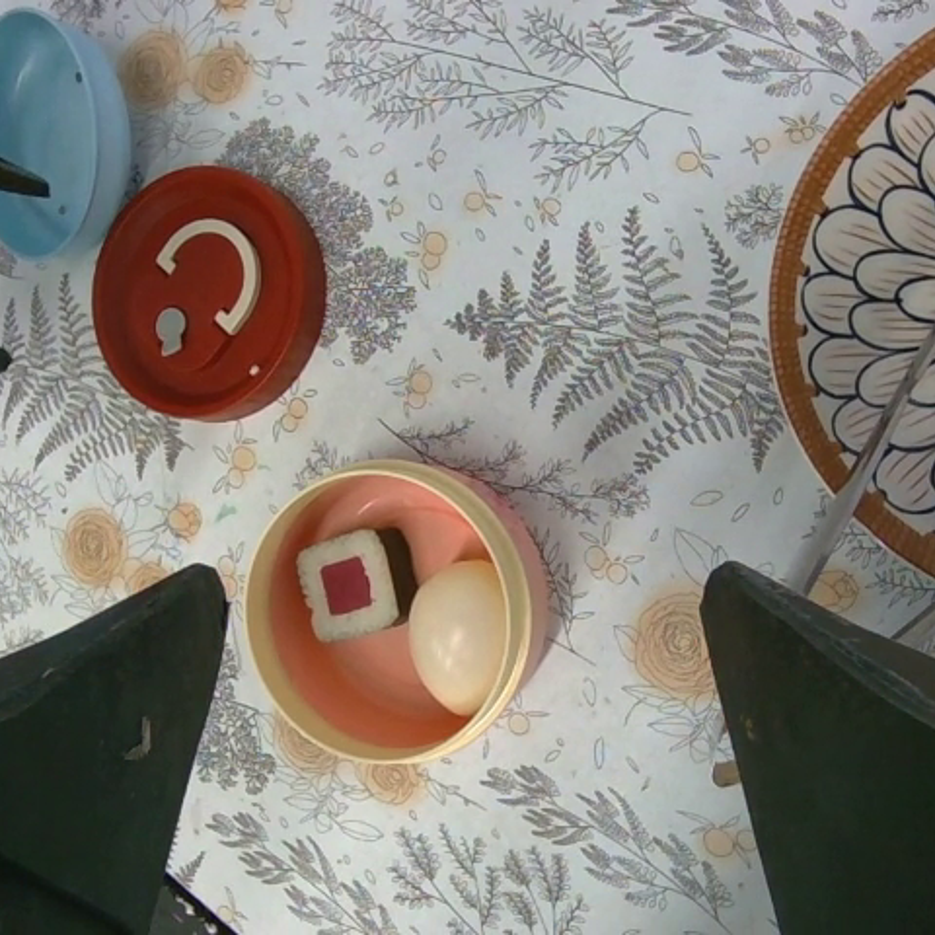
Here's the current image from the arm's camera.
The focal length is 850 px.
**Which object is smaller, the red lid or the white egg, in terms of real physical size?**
white egg

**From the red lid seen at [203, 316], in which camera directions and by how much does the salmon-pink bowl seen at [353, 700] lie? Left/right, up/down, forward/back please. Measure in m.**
right 0.074, then down 0.163, then back 0.041

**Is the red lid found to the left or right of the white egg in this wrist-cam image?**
left

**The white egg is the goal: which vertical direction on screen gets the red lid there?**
down

